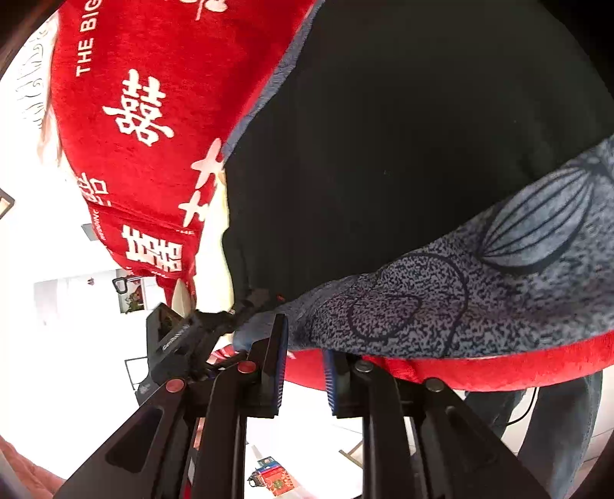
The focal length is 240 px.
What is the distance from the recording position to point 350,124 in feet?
0.47

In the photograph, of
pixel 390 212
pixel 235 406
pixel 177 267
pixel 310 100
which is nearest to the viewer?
pixel 235 406

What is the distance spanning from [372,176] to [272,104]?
20.5cm

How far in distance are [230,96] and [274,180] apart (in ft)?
0.87

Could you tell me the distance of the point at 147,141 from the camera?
40.0 centimetres

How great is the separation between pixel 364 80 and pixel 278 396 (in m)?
0.19

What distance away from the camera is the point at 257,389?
0.07 m

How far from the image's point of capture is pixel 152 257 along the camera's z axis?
1.03 metres

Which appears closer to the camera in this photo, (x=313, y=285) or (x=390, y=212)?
(x=390, y=212)

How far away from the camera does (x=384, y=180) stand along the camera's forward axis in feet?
0.42

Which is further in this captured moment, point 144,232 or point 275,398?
point 144,232

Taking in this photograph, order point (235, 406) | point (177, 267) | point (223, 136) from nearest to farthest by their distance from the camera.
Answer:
point (235, 406) → point (223, 136) → point (177, 267)

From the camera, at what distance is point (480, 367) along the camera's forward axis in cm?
11.2

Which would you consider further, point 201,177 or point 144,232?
point 144,232

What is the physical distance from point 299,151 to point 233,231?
6.45 inches

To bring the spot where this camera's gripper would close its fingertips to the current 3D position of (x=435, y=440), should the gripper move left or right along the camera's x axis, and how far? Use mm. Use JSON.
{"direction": "right", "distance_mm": 39}

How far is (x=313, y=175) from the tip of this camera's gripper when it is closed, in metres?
0.12

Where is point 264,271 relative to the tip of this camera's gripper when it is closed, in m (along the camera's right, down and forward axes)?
(-0.042, -0.024, 0.122)

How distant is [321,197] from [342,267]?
56 millimetres

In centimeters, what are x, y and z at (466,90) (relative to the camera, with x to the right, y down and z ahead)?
(8.8, -9.1, 7.6)

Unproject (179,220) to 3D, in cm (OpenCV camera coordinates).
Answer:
(-41.5, -13.5, 71.1)

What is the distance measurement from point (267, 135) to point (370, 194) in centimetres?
18.0

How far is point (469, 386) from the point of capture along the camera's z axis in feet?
0.41

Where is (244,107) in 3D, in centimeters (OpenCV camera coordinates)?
(-11.1, -29.3, 37.2)

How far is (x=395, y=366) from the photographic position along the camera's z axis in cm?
16.0

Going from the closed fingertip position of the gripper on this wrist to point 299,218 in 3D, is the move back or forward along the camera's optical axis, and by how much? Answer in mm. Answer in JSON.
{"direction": "forward", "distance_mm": 69}

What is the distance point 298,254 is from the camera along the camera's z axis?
0.660 feet
